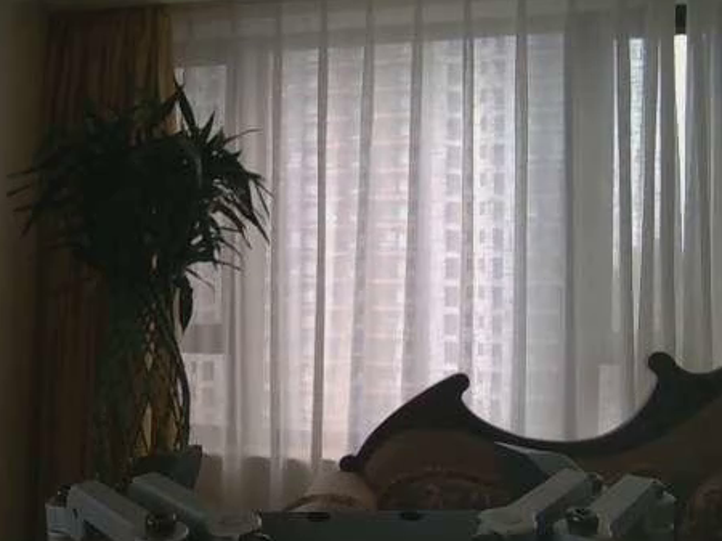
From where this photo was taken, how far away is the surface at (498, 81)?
246.5 cm.
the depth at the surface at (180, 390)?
187.7 cm.
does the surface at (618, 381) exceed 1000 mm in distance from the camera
Yep.
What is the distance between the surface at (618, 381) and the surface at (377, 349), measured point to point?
87.8 cm.
